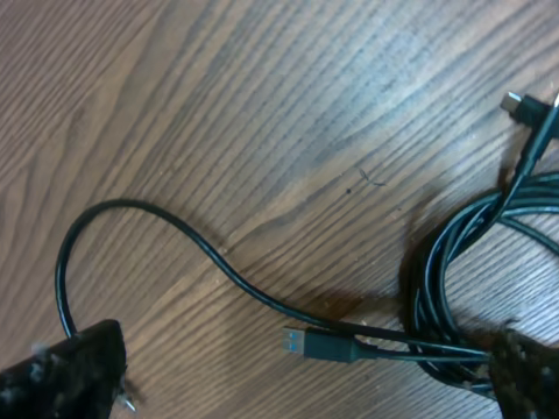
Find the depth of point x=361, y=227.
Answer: 19.8 cm
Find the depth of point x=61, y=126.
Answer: 24.2 cm
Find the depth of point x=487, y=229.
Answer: 16.9 cm
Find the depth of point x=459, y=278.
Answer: 18.7 cm
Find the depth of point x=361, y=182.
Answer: 19.5 cm
